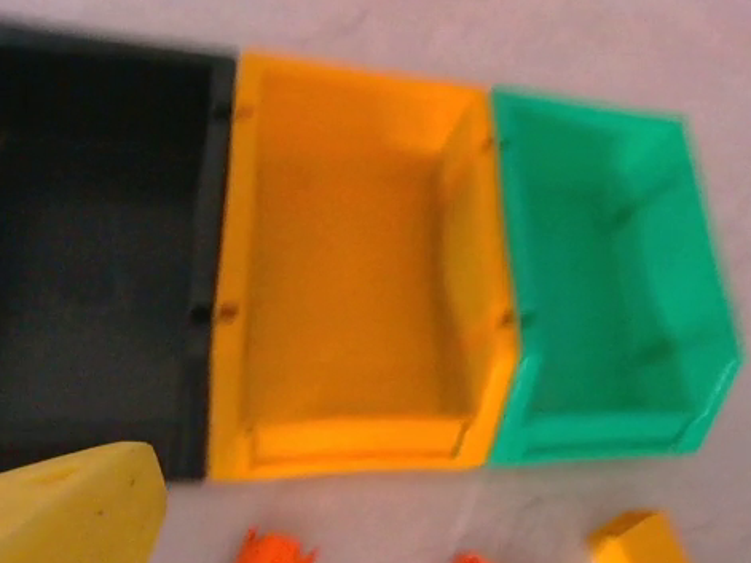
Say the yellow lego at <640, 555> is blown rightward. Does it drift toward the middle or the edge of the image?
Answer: the edge
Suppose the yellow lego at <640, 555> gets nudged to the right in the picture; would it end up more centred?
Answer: no
